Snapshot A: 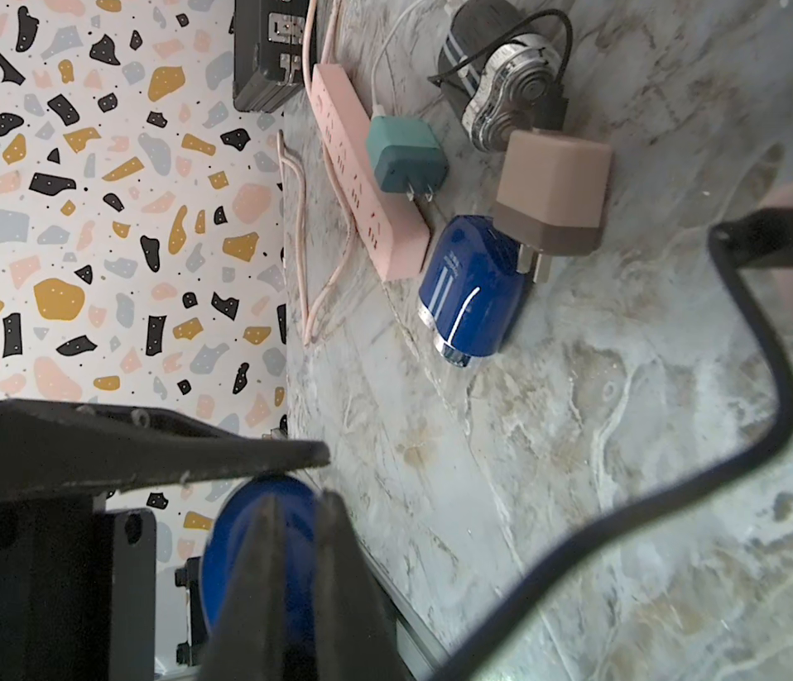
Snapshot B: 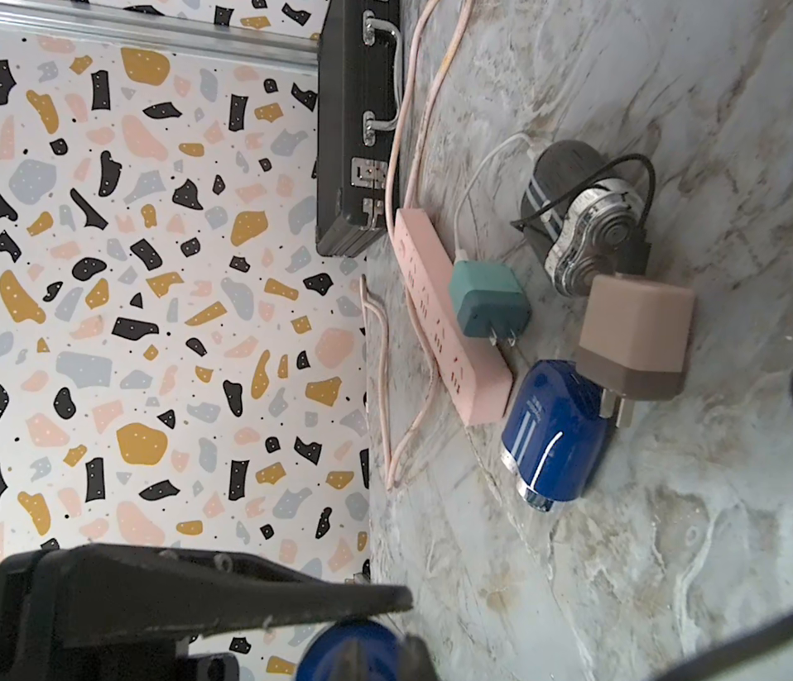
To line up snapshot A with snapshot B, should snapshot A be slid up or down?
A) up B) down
B)
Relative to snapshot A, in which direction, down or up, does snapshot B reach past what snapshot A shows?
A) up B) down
A)
